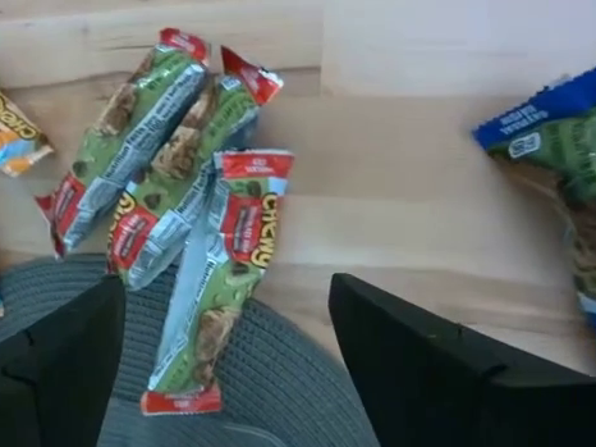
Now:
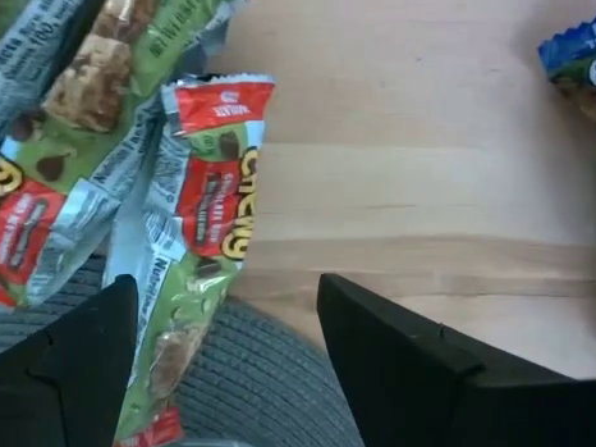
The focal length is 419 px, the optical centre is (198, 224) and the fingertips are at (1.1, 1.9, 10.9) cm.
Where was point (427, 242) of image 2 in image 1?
[412, 273]
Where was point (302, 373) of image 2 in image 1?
[318, 376]
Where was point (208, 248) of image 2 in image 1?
[241, 255]
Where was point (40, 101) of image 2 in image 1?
[150, 161]
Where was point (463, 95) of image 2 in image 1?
[428, 165]
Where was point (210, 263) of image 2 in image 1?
[242, 266]
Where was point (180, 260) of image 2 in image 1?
[223, 263]
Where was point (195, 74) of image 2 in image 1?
[236, 148]
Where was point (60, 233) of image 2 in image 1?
[152, 241]
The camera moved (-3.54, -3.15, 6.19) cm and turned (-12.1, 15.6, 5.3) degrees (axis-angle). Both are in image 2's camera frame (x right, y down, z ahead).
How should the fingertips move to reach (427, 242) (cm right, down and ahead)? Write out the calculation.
Same point in image 1: (412, 273)
Lens distortion: small
Without the rotation = (412, 273) rotated by (12.1, -15.6, -5.3) degrees = (282, 170)
Disparity in x = 282 - 427 = -145 px
Pixels from centre = 282 - 198 = 84 px
Depth = (focal length * move right - pixels from centre * move ahead) / disparity = (419 * (-3.54) - 84 * 6.19) / (-145) = (-1483.26 - 519.96) / (-145) = -2003.22 / (-145) = 13.8 cm
Right of the camera = (x - centre x) * depth / focal length = (427 - 198) * 13.8 / 419 = 7.5 cm
Down from the camera = (y - centre y) * depth / focal length = (242 - 224) * 13.8 / 419 = 0.6 cm
Offset = (right, down, depth) - fingertips = (7.5, 0.6, 13.8) - (1.1, 1.9, 10.9) = (6.4, -1.3, 2.9) cm
Between the fingers? no
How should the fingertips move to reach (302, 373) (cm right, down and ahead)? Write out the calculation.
Same point in image 1: (318, 376)
Lens distortion: small
Without the rotation = (318, 376) rotated by (12.1, -15.6, -5.3) degrees = (206, 272)
Disparity in y = 272 - 373 = -101 px
Pixels from centre = 272 - 224 = 48 px
Depth = (focal length * move down - pixels from centre * move ahead) / disparity = (419 * (-3.15) - 48 * 6.19) / (-101) = (-1319.85 - 297.12) / (-101) = -1616.97 / (-101) = 16.0 cm
Right of the camera = (x - centre x) * depth / focal length = (302 - 198) * 16.0 / 419 = 4.0 cm
Down from the camera = (y - centre y) * depth / focal length = (373 - 224) * 16.0 / 419 = 5.7 cm
Offset = (right, down, depth) - fingertips = (4.0, 5.7, 16.0) - (1.1, 1.9, 10.9) = (2.9, 3.8, 5.1) cm
Between the fingers? no
